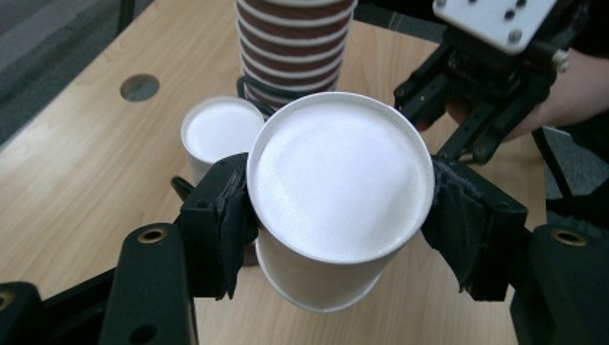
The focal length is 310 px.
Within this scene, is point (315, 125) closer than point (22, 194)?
Yes

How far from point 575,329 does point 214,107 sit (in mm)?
206

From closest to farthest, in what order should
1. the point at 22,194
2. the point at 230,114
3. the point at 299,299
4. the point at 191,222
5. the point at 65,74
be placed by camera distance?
the point at 191,222 < the point at 299,299 < the point at 230,114 < the point at 22,194 < the point at 65,74

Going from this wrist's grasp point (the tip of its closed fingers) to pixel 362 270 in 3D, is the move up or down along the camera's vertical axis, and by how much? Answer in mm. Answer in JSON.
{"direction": "down", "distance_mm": 20}

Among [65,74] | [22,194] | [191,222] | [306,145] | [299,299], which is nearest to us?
[191,222]

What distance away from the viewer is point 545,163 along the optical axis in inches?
15.48

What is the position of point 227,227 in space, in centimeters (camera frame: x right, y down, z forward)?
(-1.9, 1.3, 7.6)

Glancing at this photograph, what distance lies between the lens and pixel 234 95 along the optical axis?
40.7 centimetres

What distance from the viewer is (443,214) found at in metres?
0.09

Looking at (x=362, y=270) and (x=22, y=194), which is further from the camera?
(x=22, y=194)

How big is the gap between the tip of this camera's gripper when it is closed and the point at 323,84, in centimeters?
16.2

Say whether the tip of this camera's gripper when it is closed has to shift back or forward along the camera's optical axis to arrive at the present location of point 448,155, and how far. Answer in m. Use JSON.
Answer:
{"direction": "forward", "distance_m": 0.091}

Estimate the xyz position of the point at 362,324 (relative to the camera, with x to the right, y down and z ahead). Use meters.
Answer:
(0.053, 0.138, 0.283)

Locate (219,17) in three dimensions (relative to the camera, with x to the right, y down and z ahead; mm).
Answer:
(-133, -241, 484)

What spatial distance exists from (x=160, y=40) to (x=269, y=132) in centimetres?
44.7

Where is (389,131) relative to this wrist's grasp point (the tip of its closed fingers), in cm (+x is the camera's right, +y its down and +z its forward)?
(1.7, -2.0, -1.7)

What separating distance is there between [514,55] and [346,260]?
18.1 centimetres

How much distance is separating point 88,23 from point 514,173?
5.782 feet

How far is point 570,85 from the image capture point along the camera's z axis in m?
0.22

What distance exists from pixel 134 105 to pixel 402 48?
388 millimetres

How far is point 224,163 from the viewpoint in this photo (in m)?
0.10

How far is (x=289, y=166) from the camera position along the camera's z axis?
3.60 inches

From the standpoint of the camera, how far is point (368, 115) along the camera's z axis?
0.10 m

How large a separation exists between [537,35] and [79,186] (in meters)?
0.42

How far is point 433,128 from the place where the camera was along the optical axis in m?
0.40

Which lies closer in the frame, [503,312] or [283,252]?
[283,252]

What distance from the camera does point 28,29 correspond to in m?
1.37
